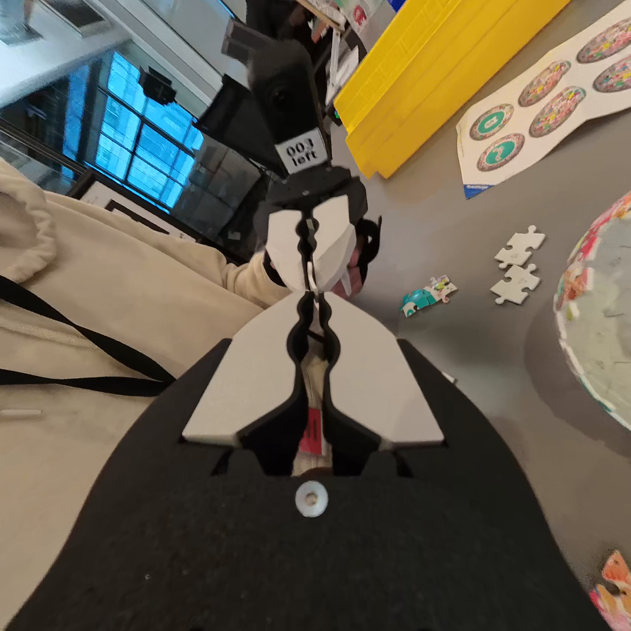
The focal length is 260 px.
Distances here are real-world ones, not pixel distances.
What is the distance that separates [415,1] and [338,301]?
60.1 cm

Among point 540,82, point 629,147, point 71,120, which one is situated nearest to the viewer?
point 629,147

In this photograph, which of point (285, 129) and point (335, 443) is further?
point (285, 129)

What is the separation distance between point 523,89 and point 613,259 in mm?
344

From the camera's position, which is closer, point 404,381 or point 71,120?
point 404,381

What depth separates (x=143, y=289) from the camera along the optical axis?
299 mm

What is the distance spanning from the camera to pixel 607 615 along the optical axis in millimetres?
128

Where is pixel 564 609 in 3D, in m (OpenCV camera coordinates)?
(0.038, 0.045, 0.040)

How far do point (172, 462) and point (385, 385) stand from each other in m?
0.06

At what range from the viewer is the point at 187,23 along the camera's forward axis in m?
3.73

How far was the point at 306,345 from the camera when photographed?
107mm

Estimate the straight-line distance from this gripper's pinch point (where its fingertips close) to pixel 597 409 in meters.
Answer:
0.19

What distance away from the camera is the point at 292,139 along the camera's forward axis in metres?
0.22

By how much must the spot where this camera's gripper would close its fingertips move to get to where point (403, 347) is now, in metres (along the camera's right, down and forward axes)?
(0.031, 0.021, -0.052)

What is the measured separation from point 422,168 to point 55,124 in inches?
222.89

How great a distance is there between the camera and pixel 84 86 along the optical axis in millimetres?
3747

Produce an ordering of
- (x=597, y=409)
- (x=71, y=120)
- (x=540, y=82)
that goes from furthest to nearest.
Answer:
(x=71, y=120)
(x=540, y=82)
(x=597, y=409)

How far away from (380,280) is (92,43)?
4.89m

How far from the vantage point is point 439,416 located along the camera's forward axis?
68mm

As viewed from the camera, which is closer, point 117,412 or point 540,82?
point 117,412

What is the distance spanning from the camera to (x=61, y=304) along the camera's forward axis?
248 millimetres

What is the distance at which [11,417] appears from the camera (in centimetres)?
19.5

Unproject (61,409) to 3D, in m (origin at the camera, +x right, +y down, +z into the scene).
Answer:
(-0.204, 0.075, 0.213)

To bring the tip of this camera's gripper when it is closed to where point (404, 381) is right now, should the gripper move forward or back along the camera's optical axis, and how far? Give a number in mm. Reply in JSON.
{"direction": "back", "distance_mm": 65}

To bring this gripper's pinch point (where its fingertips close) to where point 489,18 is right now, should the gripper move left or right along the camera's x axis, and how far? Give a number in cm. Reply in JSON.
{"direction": "right", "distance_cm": 20.1}

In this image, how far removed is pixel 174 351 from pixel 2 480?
14.1 centimetres

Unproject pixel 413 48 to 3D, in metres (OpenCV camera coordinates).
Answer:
(0.171, -0.467, 0.462)
